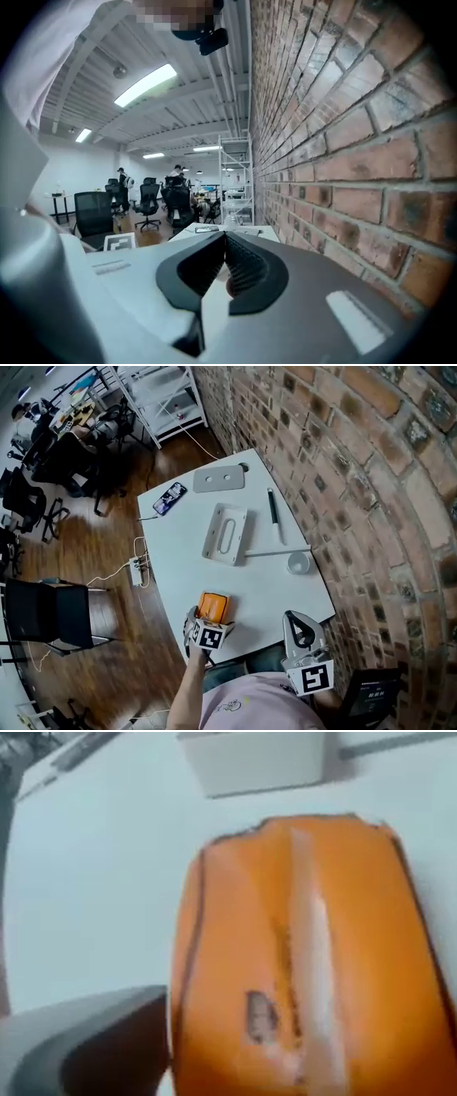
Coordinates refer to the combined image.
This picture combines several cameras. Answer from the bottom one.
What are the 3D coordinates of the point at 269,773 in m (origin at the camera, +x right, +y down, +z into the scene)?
(0.029, -0.120, 0.197)

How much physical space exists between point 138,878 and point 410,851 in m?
0.209

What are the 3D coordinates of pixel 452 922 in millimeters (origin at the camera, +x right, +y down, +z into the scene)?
(133, 12, 116)

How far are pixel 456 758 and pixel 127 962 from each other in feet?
1.196

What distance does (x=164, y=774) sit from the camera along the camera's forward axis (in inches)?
10.77

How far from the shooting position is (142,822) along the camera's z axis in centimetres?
24.2

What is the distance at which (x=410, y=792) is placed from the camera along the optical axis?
0.167 m

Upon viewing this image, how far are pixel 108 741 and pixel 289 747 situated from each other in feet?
1.181

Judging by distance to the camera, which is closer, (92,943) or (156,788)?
(92,943)

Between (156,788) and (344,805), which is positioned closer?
(344,805)

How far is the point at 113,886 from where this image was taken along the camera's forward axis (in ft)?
0.702

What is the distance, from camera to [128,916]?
7.68 inches

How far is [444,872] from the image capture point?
130 mm

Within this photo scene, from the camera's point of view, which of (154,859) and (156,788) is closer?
(154,859)

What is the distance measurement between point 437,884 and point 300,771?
0.482 ft

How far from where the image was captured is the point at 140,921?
189 millimetres

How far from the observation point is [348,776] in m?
0.195

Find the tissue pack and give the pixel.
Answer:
(321,1014)
